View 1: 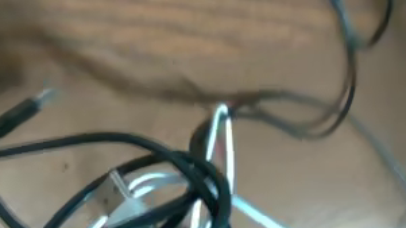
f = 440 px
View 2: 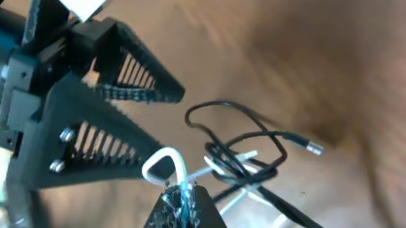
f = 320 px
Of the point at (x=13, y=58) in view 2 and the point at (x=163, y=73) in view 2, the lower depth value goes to the point at (x=13, y=58) in view 2.
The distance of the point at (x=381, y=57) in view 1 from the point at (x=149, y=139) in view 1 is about 0.29m.
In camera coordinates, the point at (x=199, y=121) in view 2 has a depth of 0.39m.
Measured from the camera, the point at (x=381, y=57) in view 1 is 0.47m away.
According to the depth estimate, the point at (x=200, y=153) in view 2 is 0.38m from the camera.
